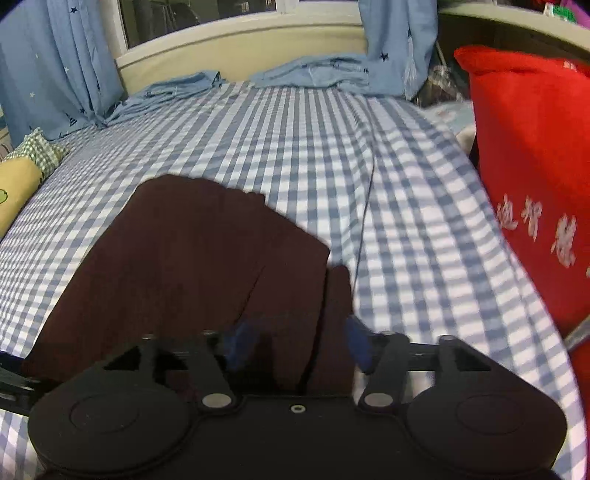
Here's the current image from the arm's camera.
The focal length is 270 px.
Estimate how far from the lens the surface at (516, 316) is. Tell me briefly.
Close to 241 millimetres.
What depth does the camera see the surface at (194, 170) at? Answer in a sentence.
It's roughly 508 millimetres from the lens.
The surface at (344, 148) to the surface at (194, 170), how far? Tell me briefly.
Close to 303 millimetres.
Along the viewing direction, how far away is the surface at (344, 148)? Tell me briefly.
517 millimetres.
Estimate how far from the lens the surface at (298, 44) is. Answer in a sentence.
The camera is 917 millimetres from the surface at (298, 44).
How long would a straight line from the surface at (516, 316) to the surface at (194, 88) be? Tell me briefly.
1258 millimetres
